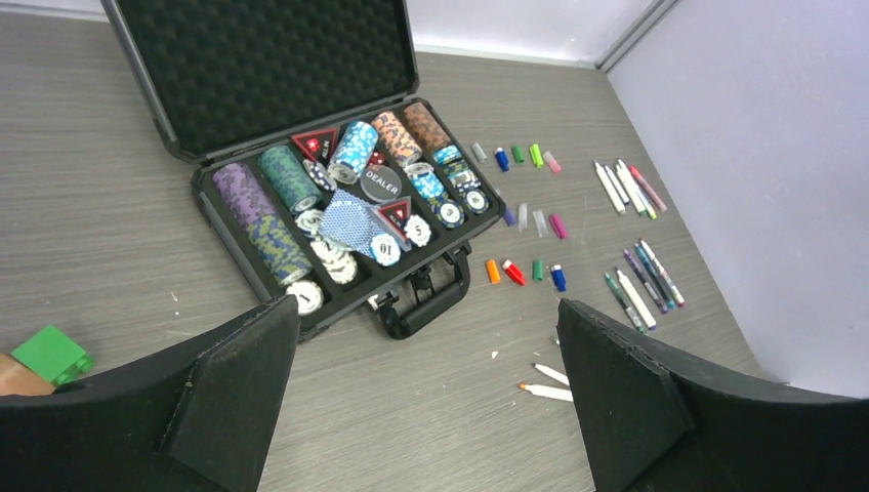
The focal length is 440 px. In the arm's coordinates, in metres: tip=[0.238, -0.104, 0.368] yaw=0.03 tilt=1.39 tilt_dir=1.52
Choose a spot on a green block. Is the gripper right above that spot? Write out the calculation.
Green block: at (52, 356)
Spot straight below the gripper: (292, 424)
Gap right in the image: about -0.202 m
Gap up in the image: about 0.039 m
Image right, in the arm's axes = (cos(yaw), sin(yaw)) = (cos(0.03), sin(0.03)) = (1.000, 0.030)
Image up, in the arm's axes = (-sin(yaw), cos(yaw)) = (-0.030, 1.000)
Move = gap right * image right + gap up * image up = -0.202 * (1.000, 0.030) + 0.039 * (-0.030, 1.000) = (-0.203, 0.033) m
New position = tip + move = (0.238, -0.104) + (-0.203, 0.033) = (0.035, -0.071) m
Distance to move = sqrt((-0.203)^2 + 0.033^2) = 0.206 m
Lined up (within 0.02 m)? 0.206 >= 0.02, so no
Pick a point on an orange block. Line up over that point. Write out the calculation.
Orange block: at (19, 379)
Spot straight below the gripper: (292, 424)
Gap right in the image: about -0.219 m
Gap up in the image: about 0.021 m
Image right, in the arm's axes = (cos(yaw), sin(yaw)) = (cos(0.03), sin(0.03)) = (1.000, 0.030)
Image up, in the arm's axes = (-sin(yaw), cos(yaw)) = (-0.030, 1.000)
Move = gap right * image right + gap up * image up = -0.219 * (1.000, 0.030) + 0.021 * (-0.030, 1.000) = (-0.220, 0.014) m
New position = tip + move = (0.238, -0.104) + (-0.220, 0.014) = (0.018, -0.090) m
Distance to move = sqrt((-0.220)^2 + 0.014^2) = 0.220 m
Lined up to begin with (within 0.02 m)? 0.220 >= 0.02, so no
